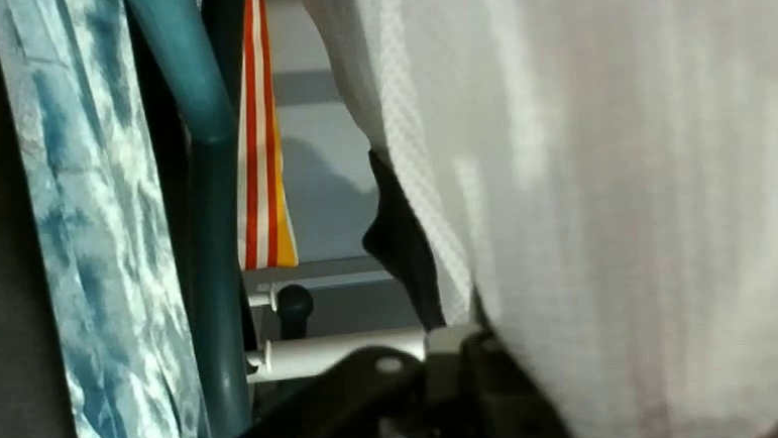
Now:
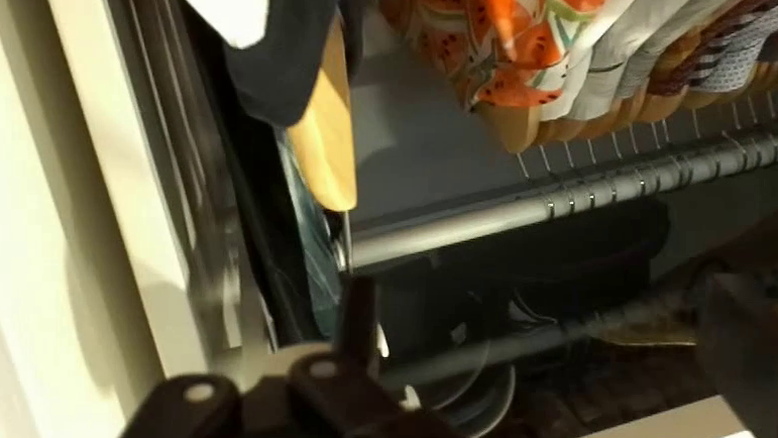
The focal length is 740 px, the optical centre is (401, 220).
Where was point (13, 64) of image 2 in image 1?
out of view
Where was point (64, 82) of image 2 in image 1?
out of view
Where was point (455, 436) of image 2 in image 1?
on the gripper
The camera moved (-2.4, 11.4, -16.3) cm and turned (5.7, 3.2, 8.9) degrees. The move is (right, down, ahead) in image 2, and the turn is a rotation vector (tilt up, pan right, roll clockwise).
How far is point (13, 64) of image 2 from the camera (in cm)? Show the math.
Same point in image 1: out of view, so can't triangulate
Depth ≈ 25.0 cm
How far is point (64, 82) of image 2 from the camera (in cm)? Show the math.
Same point in image 1: out of view, so can't triangulate
Depth ≈ 29.7 cm
